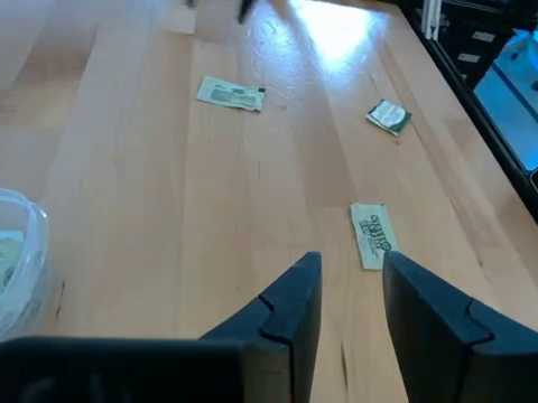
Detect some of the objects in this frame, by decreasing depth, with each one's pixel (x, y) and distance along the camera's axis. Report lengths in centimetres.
- green condiment packet: [212, 90], 35.3 cm
- green condiment packet: [374, 234], 28.9 cm

